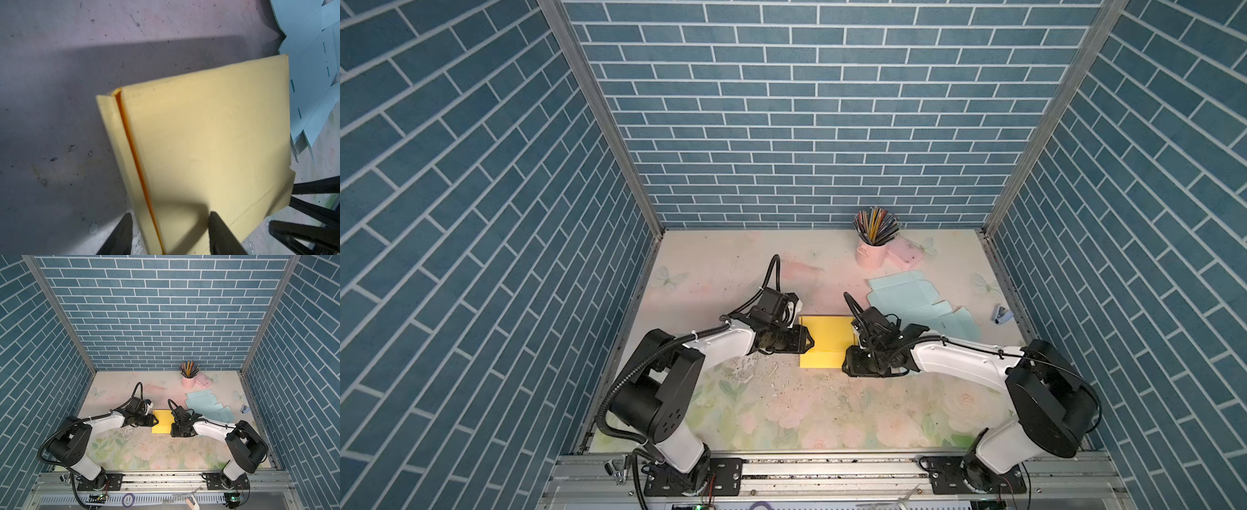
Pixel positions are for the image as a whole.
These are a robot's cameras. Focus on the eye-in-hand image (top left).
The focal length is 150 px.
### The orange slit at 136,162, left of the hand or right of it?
Left.

